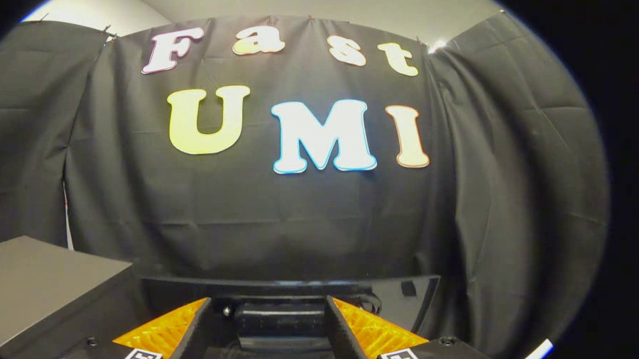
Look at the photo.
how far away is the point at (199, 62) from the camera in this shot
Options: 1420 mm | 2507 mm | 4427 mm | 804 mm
804 mm
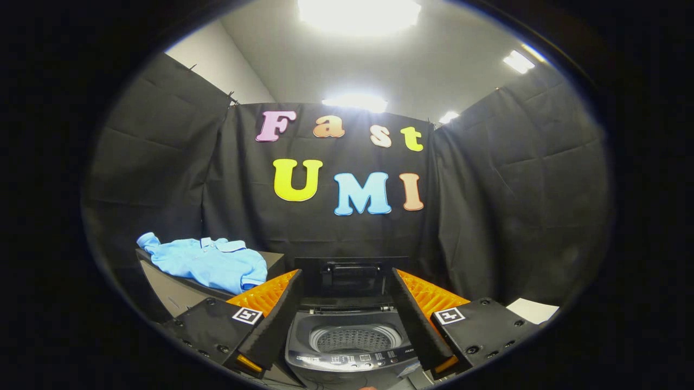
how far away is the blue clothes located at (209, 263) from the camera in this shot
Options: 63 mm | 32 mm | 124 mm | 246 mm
246 mm
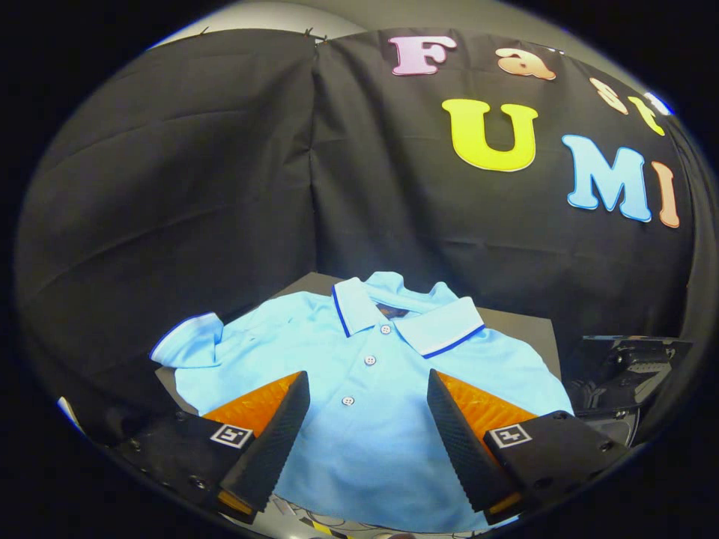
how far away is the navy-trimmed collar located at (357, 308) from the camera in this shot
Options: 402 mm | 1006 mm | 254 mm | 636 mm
254 mm
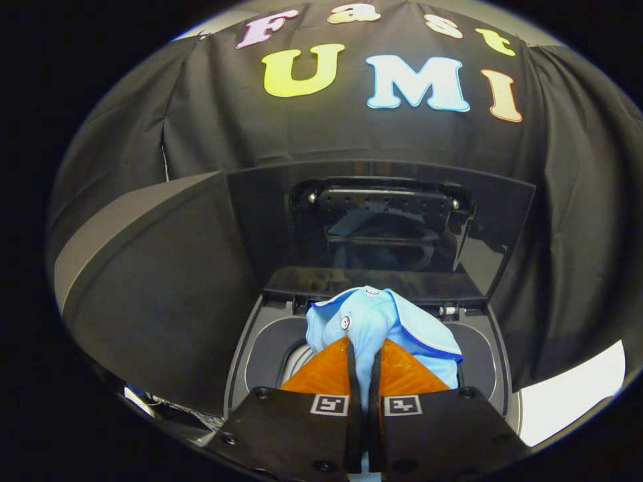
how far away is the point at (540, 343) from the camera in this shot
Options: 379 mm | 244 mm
379 mm
